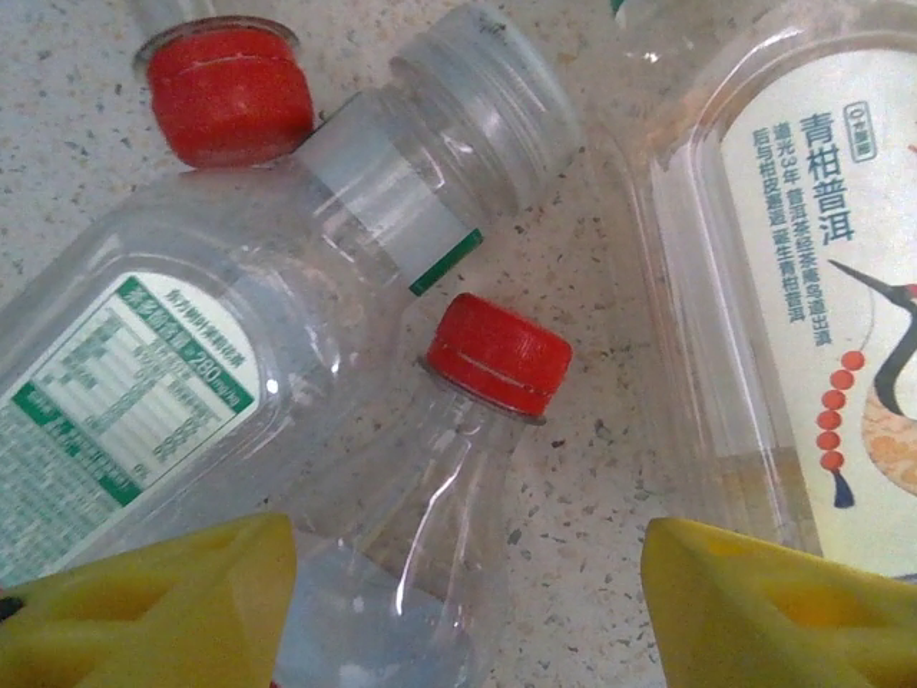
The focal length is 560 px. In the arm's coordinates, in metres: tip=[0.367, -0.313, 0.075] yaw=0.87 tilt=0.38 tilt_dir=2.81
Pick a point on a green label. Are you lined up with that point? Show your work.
Green label: at (473, 240)
Going straight down, the gripper lands at: (496, 448)
Error right in the picture ~ -0.003 m
Error up in the picture ~ 0.051 m
Picture right, in the arm's axes = (cos(yaw), sin(yaw)) = (cos(0.87), sin(0.87)) = (0.645, 0.764)
Picture up, in the arm's axes = (-sin(yaw), cos(yaw)) = (-0.764, 0.645)
Move = error right * picture right + error up * picture up = -0.003 * (0.645, 0.764) + 0.051 * (-0.764, 0.645) = (-0.041, 0.031) m
Target = tip + move = (0.367, -0.313) + (-0.041, 0.031) = (0.326, -0.282) m
Distance to move = sqrt((-0.041)**2 + 0.031**2) = 0.051 m
Lined up (within 0.02 m)? 0.051 >= 0.02, so no
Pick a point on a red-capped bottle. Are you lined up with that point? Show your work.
Red-capped bottle: at (218, 65)
Going straight down, the gripper lands at: (496, 448)
Error right in the picture ~ -0.047 m
Error up in the picture ~ 0.083 m
Picture right, in the arm's axes = (cos(yaw), sin(yaw)) = (cos(0.87), sin(0.87)) = (0.645, 0.764)
Picture up, in the arm's axes = (-sin(yaw), cos(yaw)) = (-0.764, 0.645)
Move = error right * picture right + error up * picture up = -0.047 * (0.645, 0.764) + 0.083 * (-0.764, 0.645) = (-0.094, 0.018) m
Target = tip + move = (0.367, -0.313) + (-0.094, 0.018) = (0.273, -0.295) m
Distance to move = sqrt((-0.094)**2 + 0.018**2) = 0.096 m
Lined up (within 0.02 m)? 0.096 >= 0.02, so no
